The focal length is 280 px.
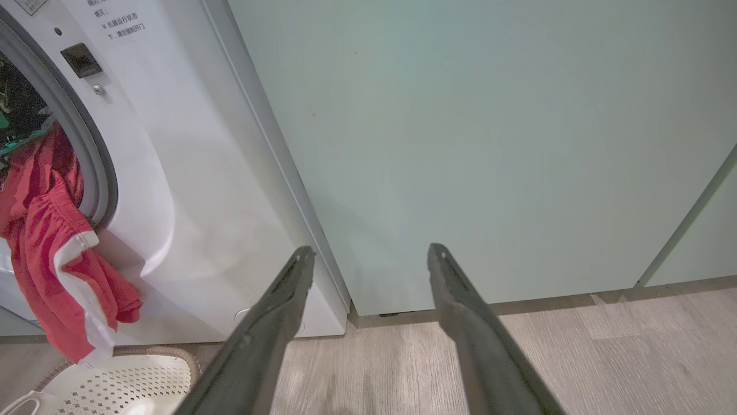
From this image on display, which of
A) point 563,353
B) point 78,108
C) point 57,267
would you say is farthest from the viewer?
point 563,353

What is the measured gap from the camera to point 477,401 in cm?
6.5

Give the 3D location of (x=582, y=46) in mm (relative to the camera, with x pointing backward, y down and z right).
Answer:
(-191, -115, 151)

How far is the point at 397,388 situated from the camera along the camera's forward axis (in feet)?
1.418

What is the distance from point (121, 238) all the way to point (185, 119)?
0.780ft

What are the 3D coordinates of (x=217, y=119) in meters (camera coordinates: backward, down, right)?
(-0.219, -0.071, -0.119)

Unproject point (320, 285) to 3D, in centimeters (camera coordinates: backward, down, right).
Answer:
(-39.0, 10.5, -6.5)

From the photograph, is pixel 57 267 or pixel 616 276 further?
pixel 616 276

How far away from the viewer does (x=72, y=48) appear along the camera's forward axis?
0.196 meters

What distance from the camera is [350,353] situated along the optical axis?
48.5 cm

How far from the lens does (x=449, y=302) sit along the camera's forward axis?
0.083 meters

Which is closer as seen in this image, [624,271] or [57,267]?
[57,267]

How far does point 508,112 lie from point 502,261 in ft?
0.657

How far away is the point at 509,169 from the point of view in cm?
25.9

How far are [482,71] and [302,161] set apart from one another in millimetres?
161

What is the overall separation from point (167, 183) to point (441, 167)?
0.256 meters

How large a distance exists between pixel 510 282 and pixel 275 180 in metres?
0.331

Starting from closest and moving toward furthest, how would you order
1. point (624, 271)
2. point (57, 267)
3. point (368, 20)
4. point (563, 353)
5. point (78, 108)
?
point (368, 20) → point (78, 108) → point (57, 267) → point (624, 271) → point (563, 353)

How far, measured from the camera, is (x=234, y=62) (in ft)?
0.688

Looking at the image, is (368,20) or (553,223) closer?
(368,20)

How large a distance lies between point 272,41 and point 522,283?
404 mm

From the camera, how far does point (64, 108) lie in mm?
230

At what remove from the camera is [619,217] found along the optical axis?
0.992 ft
